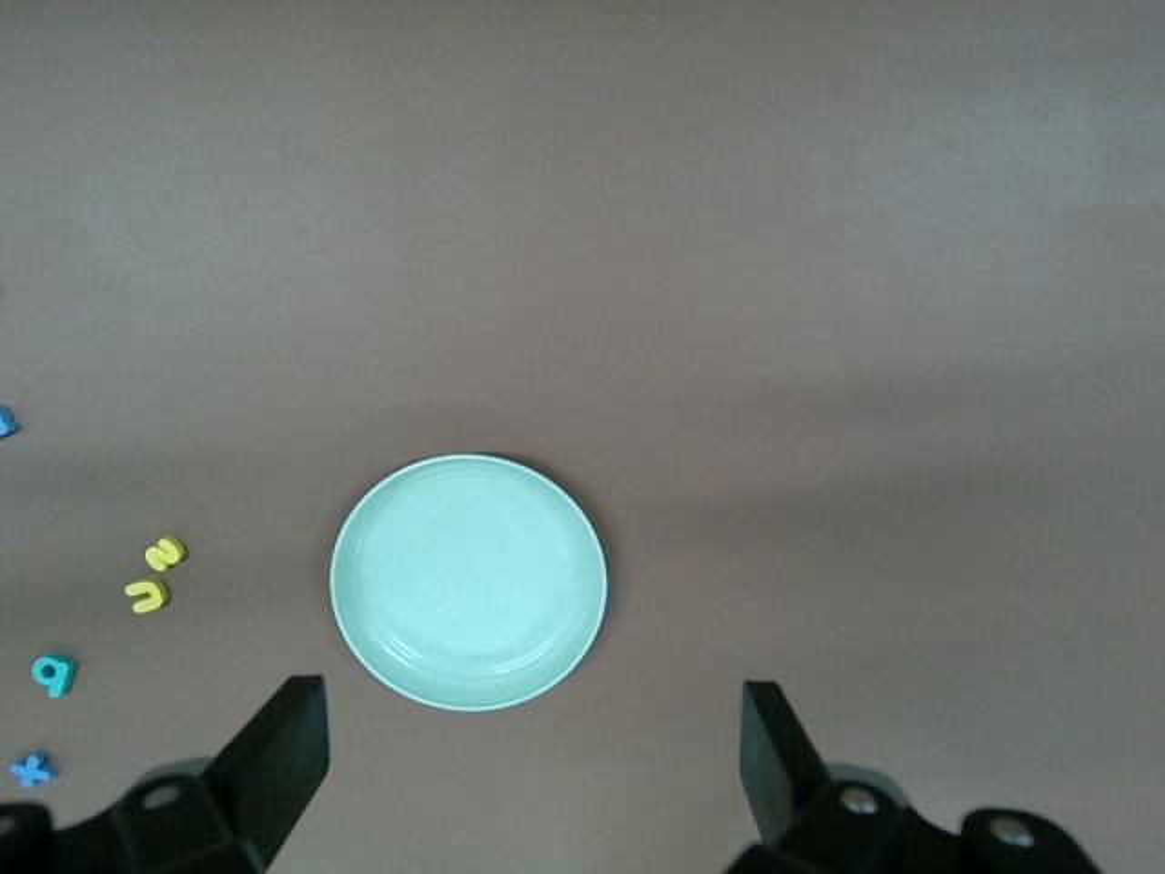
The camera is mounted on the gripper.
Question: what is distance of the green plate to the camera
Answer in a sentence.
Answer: Looking through the camera, the green plate is about 20.9 inches away.

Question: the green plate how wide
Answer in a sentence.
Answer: In reality, the green plate is 7.9 inches wide.

